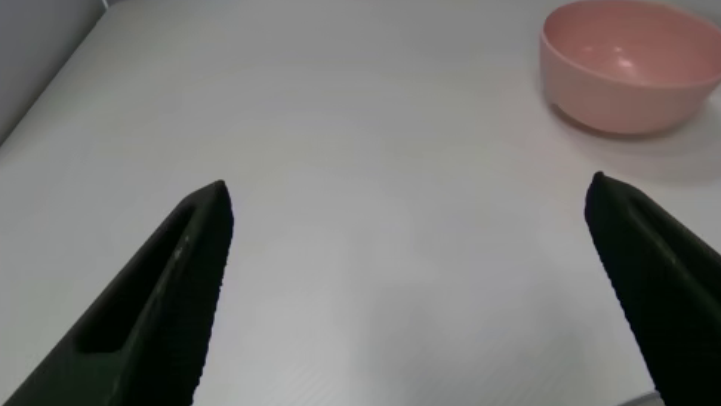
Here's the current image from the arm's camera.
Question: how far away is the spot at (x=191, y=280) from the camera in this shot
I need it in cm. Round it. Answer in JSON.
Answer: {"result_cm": 9}

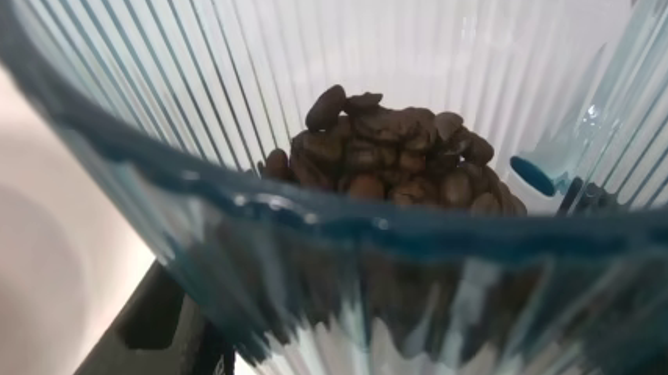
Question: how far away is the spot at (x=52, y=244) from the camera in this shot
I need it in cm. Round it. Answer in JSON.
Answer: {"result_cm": 22}

